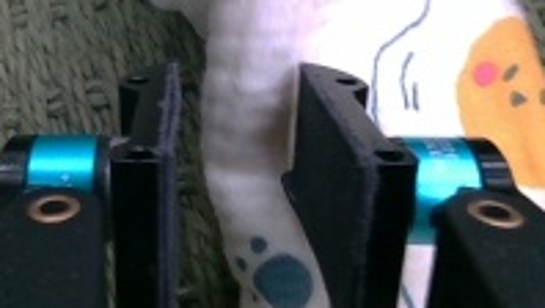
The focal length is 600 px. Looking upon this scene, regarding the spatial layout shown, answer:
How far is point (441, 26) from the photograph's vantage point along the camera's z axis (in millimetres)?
151

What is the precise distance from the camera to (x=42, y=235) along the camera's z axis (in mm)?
65

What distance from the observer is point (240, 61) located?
108 millimetres

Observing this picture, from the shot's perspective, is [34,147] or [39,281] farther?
[34,147]

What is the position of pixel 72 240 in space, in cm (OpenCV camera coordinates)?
(-2.2, 1.0, 6.5)

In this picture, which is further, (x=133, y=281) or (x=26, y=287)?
(x=133, y=281)

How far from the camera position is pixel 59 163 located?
3.07 inches

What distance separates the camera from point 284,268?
0.344 ft

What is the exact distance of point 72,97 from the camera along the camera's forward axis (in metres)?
0.138

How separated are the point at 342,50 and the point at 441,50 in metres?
0.035

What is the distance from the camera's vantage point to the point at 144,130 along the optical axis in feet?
0.266

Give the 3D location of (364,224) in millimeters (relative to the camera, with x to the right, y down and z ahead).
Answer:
(11, 9, 80)

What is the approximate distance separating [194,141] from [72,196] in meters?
0.069

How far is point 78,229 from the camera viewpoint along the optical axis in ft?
0.218

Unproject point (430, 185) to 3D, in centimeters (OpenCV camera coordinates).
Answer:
(2.0, 0.4, 8.4)

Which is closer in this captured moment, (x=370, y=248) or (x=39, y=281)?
(x=39, y=281)

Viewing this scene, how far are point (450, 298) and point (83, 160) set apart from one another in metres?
0.048

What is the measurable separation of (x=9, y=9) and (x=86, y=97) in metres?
0.031

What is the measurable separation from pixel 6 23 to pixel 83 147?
78 millimetres

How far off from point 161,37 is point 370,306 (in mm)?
88

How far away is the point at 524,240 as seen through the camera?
0.073 m
